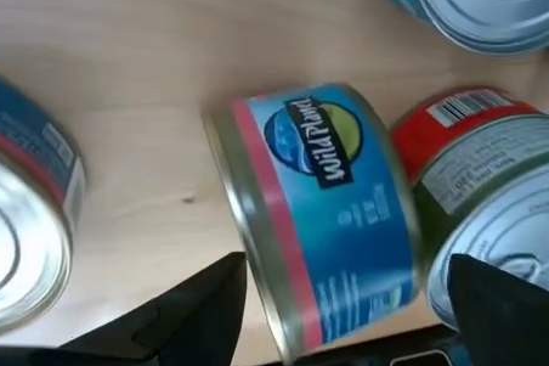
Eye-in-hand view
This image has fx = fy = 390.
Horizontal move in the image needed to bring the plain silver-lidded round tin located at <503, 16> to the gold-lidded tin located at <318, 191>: left.
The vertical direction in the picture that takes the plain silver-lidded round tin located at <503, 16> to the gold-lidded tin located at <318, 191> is down.
